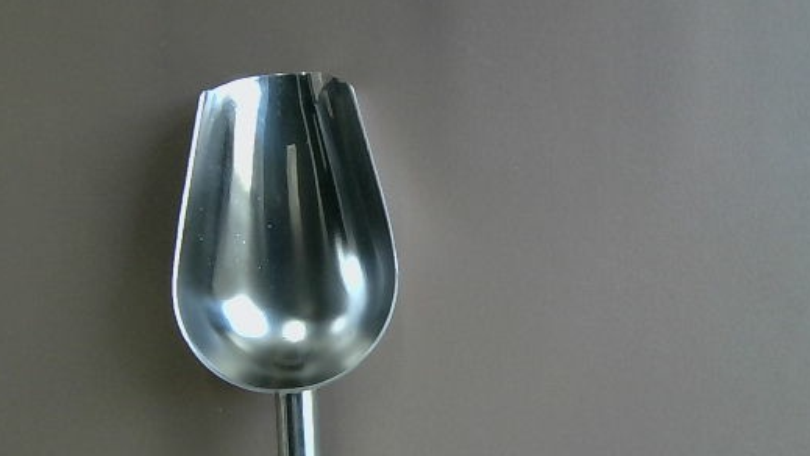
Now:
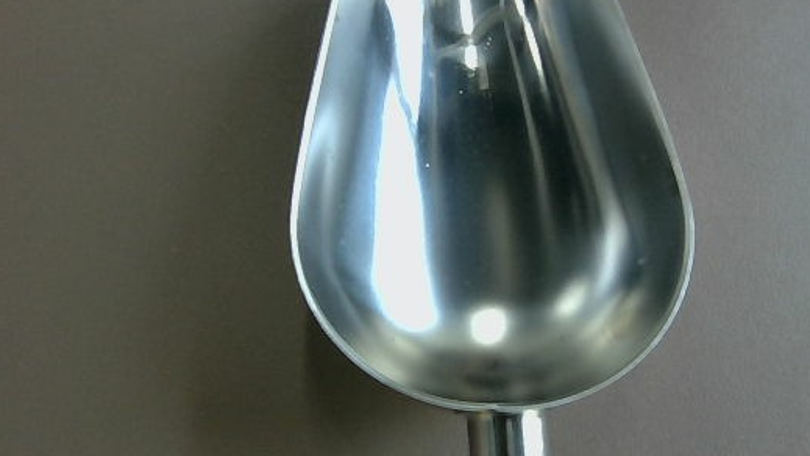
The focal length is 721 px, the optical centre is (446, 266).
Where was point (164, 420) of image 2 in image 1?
[122, 382]
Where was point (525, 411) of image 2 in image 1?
[303, 391]
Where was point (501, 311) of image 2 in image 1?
[302, 325]
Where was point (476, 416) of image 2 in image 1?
[277, 394]
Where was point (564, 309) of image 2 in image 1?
[339, 325]
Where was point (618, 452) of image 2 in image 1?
[391, 396]
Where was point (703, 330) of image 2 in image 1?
[444, 324]
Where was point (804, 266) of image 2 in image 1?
[510, 283]
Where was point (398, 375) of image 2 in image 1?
[234, 372]
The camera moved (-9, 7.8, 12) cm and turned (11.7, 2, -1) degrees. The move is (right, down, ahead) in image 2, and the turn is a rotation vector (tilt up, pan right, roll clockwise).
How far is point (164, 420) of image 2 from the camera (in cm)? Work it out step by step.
Match in image 1: (122, 382)
Lens distortion: small
Without the rotation = (122, 382) rotated by (-11.7, -2, 1) degrees = (68, 537)
Disparity in y = 537 − 420 = 117 px
Pixels from centre = 537 − 266 = 271 px
Depth = (focal length × move down − pixels from centre × move ahead) ÷ disparity = (721 × 7.8 − 271 × 12) ÷ 117 = (5623.8 − 3252) ÷ 117 = 2371.8 ÷ 117 = 20.3 cm
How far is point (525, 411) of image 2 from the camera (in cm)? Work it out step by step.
Match in image 1: (303, 391)
Lens distortion: small
Without the rotation = (303, 391) rotated by (-11.7, -2, 1) degrees = (264, 549)
Disparity in x = 264 − 525 = -261 px
Pixels from centre = 264 − 446 = -182 px
Depth = (focal length × move right − pixels from centre × move ahead) ÷ disparity = (721 × (-9) − (-182) × 12) ÷ (-261) = (-6489 − (-2184)) ÷ (-261) = -4305 ÷ (-261) = 16.5 cm
